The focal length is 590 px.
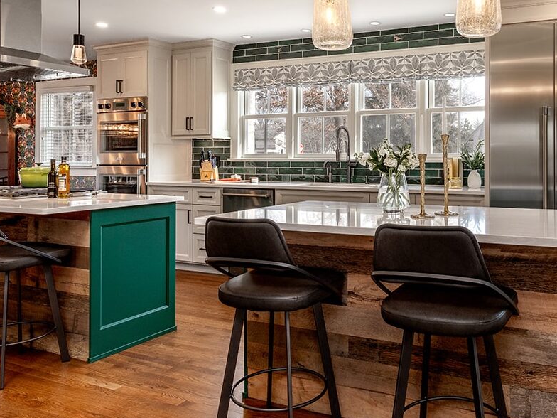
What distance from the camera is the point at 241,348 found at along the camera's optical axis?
3592 millimetres

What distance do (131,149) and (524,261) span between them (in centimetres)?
510

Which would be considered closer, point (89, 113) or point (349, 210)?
point (349, 210)

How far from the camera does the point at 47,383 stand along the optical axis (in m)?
2.98

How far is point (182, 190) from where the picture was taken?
6154mm

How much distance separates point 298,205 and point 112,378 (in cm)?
135

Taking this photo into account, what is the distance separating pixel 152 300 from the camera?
3.74m

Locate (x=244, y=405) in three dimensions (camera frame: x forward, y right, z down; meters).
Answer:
(2.13, -0.13, 0.72)

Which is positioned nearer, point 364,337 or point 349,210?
point 364,337

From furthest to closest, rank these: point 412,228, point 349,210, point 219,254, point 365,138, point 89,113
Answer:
point 89,113
point 365,138
point 349,210
point 219,254
point 412,228

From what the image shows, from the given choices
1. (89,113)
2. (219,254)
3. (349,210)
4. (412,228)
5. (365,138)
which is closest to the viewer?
(412,228)

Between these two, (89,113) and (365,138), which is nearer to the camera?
(365,138)

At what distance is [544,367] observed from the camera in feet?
6.95

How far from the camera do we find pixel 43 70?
4.36 meters

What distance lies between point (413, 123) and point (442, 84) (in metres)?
0.46

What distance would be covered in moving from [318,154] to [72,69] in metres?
2.71

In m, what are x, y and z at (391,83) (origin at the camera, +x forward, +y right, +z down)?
(5.87, 1.12, -1.25)

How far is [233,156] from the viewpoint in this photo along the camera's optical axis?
22.0 feet

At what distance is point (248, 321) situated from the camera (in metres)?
2.78

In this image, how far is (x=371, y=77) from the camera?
5.73 m

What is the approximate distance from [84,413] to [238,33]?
14.5ft

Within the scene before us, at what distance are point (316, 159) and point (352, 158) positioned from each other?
472mm

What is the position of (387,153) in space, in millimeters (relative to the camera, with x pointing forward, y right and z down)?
(2689, 500, -255)
